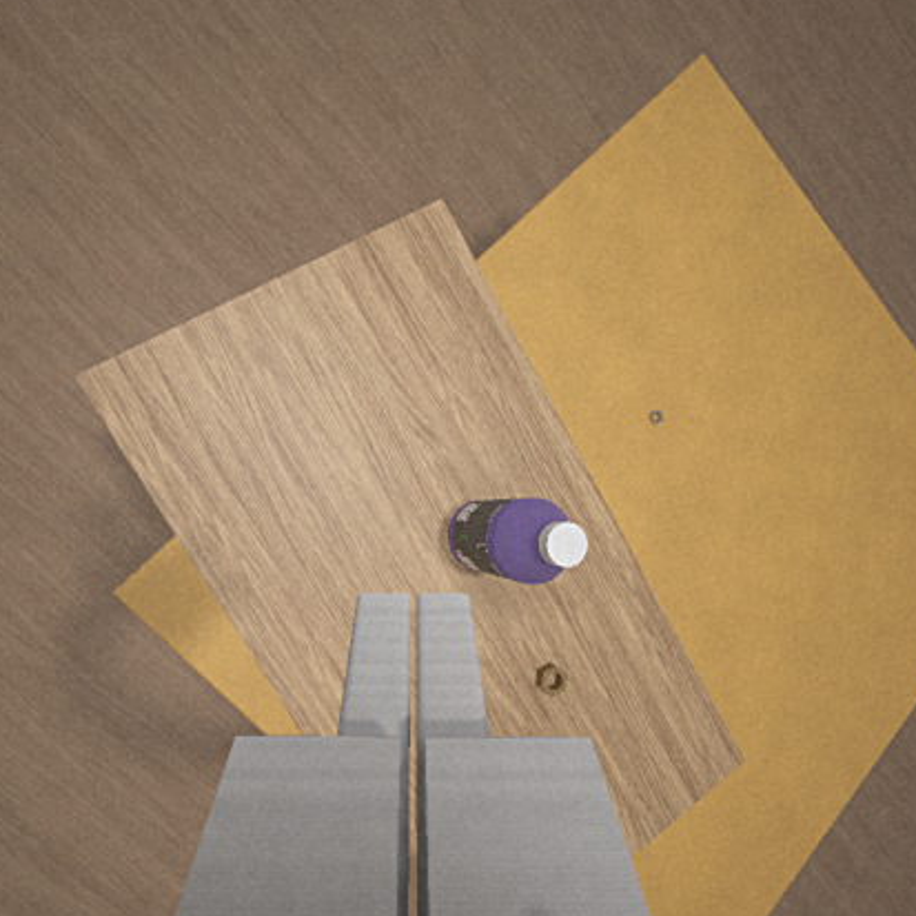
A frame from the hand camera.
Q: For alignment with the bottle, would you move the gripper left or right? Answer in JSON.
A: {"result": "right"}
Q: From the wrist camera view, is the spot at pixel (320, 639) on the gripper's left side? Answer in JSON.
A: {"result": true}
Q: Does aligning the hand with the spot at pixel (293, 560) involve moving right? Answer in JSON.
A: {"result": false}
Q: How far apart sideways are the gripper tips and the spot at pixel (185, 475), and in what direction (inches)? Answer in JSON. Use signs: + is right.
A: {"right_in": -7.6}
Q: By how much should the gripper move forward to bring its tips level with the bottle (inches)? Answer in JSON.
A: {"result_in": 11.1}
Q: Ignoring left-right and up-down, how far ahead of the fingers along the gripper's axis is the spot at pixel (185, 475) (inches)? Answer in JSON.
A: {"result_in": 14.3}
Q: How far is the spot at pixel (320, 639) beyond where the jaws currently end, along the gripper axis (inches)? Answer in JSON.
A: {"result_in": 12.7}
